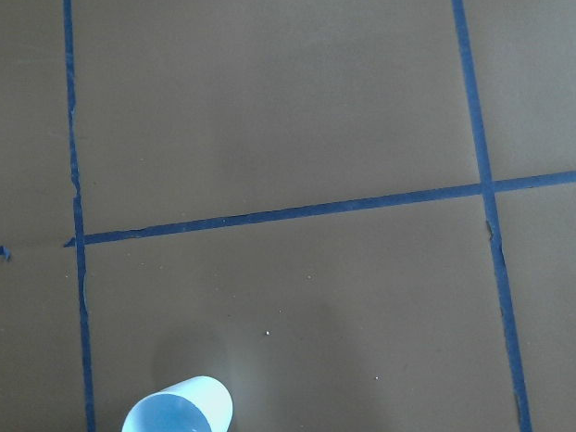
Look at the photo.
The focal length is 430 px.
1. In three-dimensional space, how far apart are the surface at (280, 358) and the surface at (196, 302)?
9.6 cm
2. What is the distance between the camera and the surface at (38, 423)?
43.2 cm
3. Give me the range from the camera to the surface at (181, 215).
42.6 cm
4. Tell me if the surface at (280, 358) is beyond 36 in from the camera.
No
